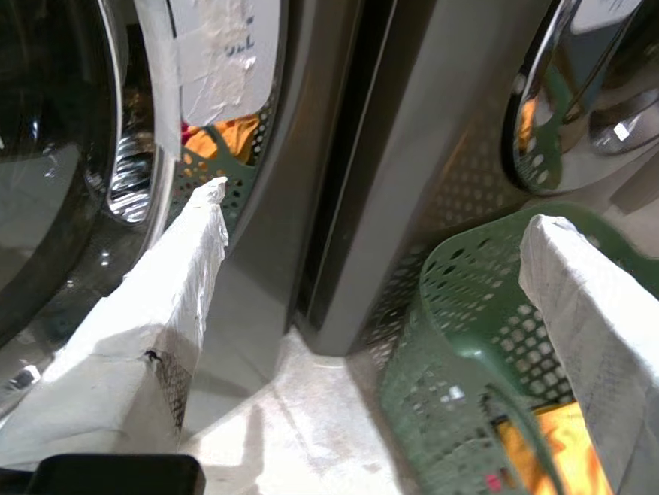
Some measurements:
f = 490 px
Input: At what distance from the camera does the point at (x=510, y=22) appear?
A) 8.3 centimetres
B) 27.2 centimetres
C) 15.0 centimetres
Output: B
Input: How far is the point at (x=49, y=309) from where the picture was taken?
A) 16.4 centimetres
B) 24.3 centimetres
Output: B
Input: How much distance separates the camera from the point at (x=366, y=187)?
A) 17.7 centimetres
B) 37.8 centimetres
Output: B
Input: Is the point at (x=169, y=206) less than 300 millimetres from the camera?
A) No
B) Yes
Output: B
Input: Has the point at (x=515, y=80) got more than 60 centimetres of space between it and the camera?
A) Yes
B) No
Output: B
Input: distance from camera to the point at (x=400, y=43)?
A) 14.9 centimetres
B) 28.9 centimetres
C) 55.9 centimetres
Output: B
